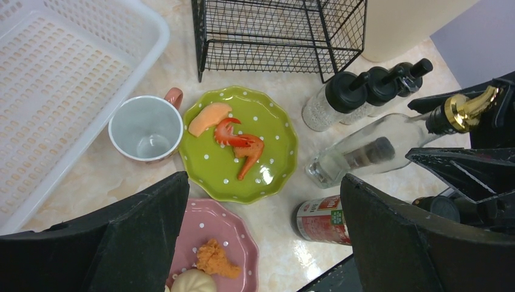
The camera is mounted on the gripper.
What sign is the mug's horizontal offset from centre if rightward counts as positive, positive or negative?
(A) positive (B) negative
B

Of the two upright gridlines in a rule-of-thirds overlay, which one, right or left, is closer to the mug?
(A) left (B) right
A

